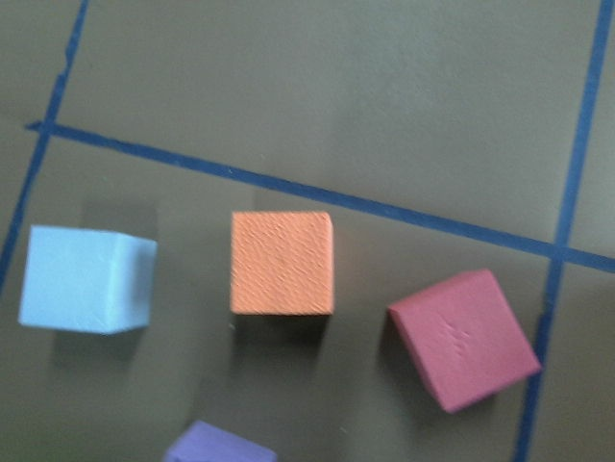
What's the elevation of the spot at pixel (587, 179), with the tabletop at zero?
approximately 0.0 in
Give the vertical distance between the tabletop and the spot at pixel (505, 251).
approximately 0.0 in
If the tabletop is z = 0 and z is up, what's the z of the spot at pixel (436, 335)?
approximately 2.2 in
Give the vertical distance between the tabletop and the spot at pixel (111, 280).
approximately 2.2 in
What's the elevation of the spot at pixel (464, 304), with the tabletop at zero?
approximately 2.2 in
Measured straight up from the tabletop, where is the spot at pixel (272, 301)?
approximately 2.3 in
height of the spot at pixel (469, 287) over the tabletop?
approximately 2.2 in
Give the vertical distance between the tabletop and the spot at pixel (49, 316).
approximately 2.3 in
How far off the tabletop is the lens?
approximately 12.8 in
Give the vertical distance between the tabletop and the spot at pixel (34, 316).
approximately 2.3 in
